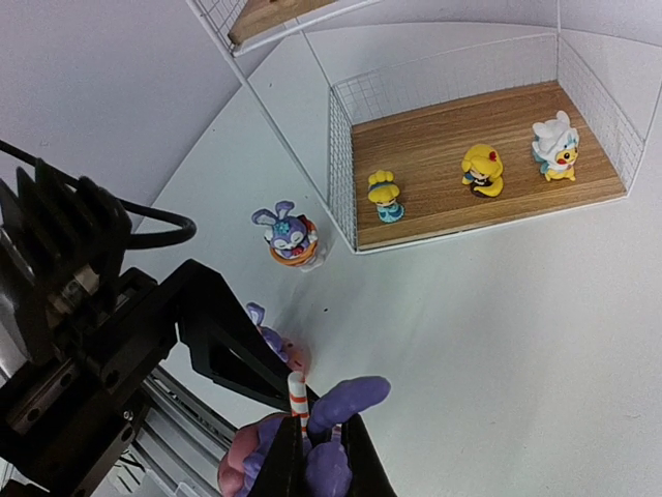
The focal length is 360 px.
Along the camera's viewing axis, the point at x=296, y=322 is 0.359 m out.
The point at x=159, y=17 appears at a camera distance of 0.508 m.
The Euclidean distance from the point at x=200, y=361 to the point at x=245, y=354 measures 0.041 m.
